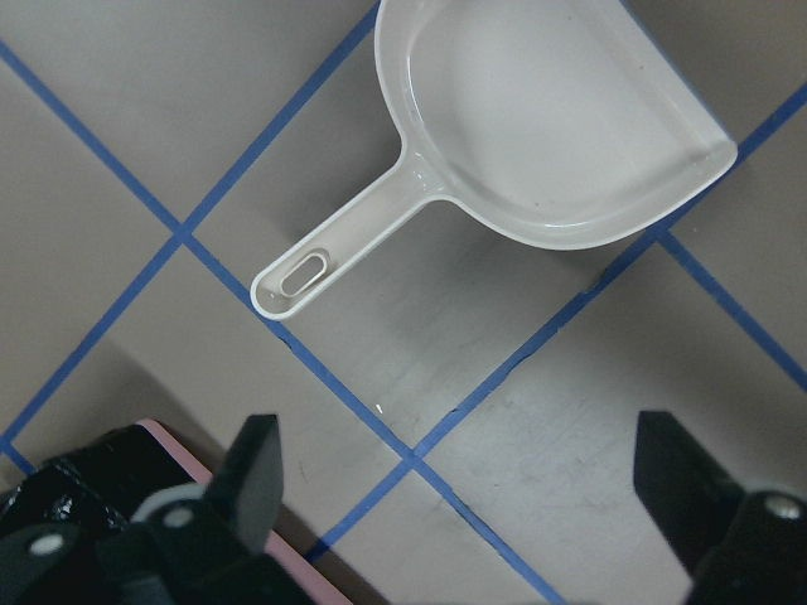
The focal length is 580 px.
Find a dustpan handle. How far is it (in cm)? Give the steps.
Pixel: (368, 219)
Edge pixels: (256, 309), (429, 170)
Size in pixels = √((429 − 256)² + (309 − 170)²) = 222 px
Physical size ≈ 15.5 cm
Depth = focal length × physical size ÷ size in pixels = 580 × 15.5 ÷ 222 = 40.5 cm
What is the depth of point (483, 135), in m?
0.385
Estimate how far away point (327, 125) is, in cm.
41.9
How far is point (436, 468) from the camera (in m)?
0.423
